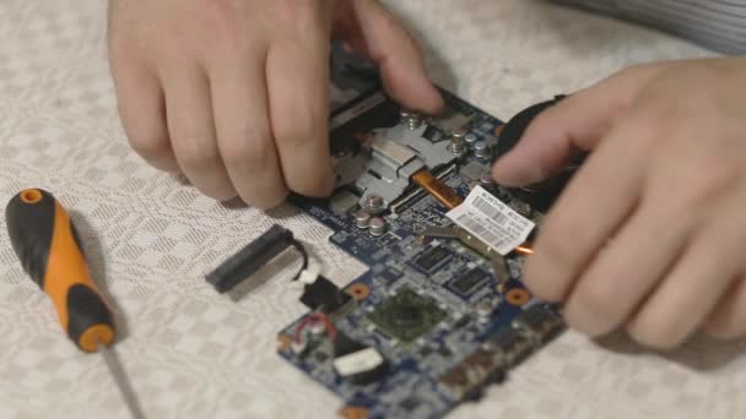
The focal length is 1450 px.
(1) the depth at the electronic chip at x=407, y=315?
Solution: 631 millimeters, roughly.
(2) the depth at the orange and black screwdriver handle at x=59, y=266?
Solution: 648 millimeters, roughly.
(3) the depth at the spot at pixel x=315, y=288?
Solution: 646 millimeters, roughly.
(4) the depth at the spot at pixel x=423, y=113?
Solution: 727 millimeters, roughly.
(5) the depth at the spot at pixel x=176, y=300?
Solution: 658 millimeters, roughly.
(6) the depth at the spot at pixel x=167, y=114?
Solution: 670 millimeters, roughly.
